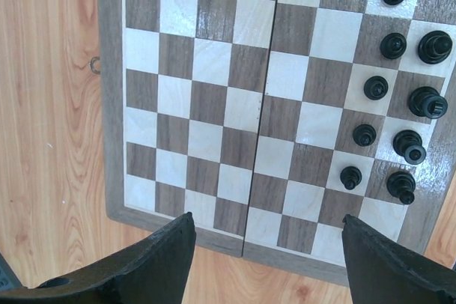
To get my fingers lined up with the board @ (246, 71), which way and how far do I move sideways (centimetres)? Something like 1.7 cm to the left.
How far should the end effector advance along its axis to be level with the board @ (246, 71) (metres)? That'd be 0.132 m.
